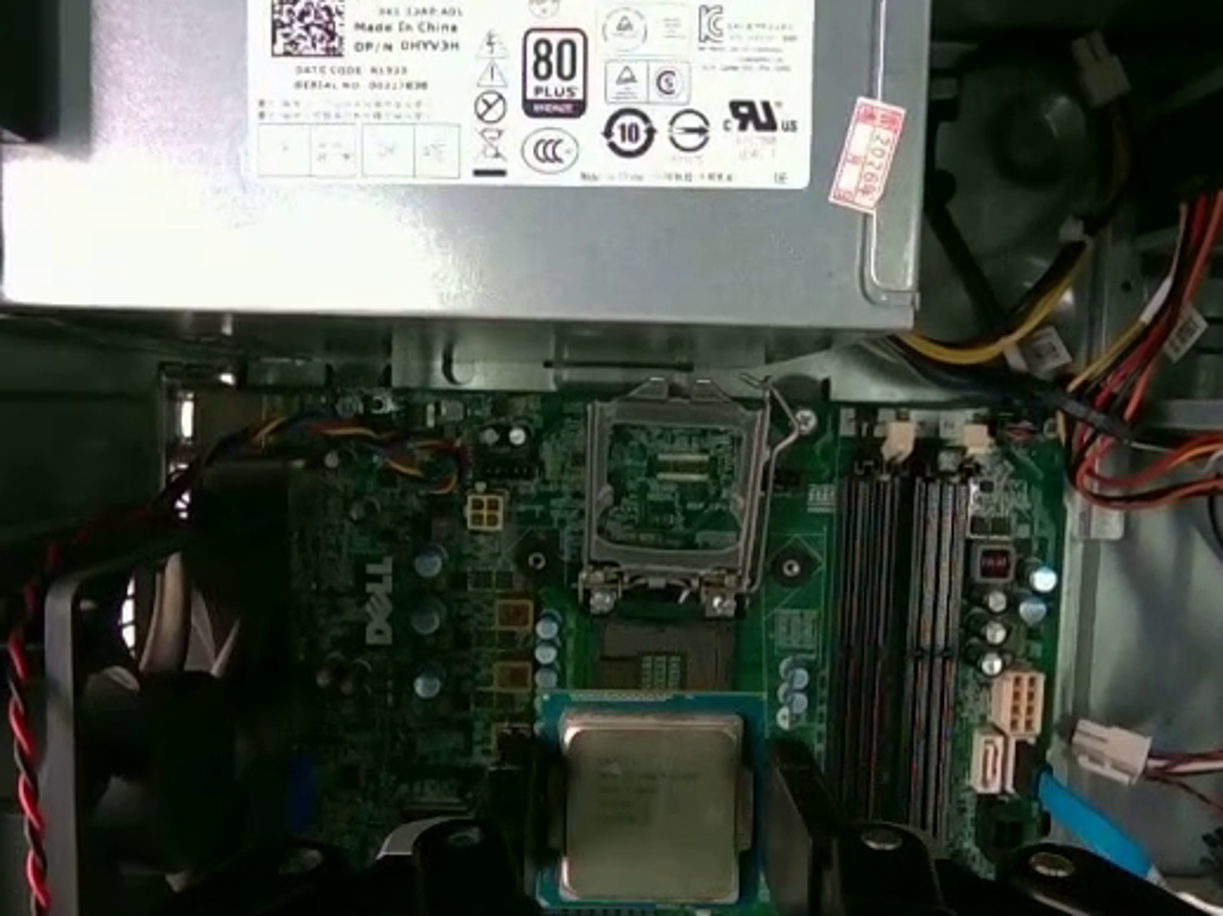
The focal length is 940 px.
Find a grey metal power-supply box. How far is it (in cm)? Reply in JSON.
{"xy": [386, 102], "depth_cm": 12.8}
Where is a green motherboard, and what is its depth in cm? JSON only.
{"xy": [631, 572], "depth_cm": 27.3}
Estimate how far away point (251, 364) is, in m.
0.277
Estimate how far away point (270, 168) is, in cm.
12.9
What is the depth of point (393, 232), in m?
0.130
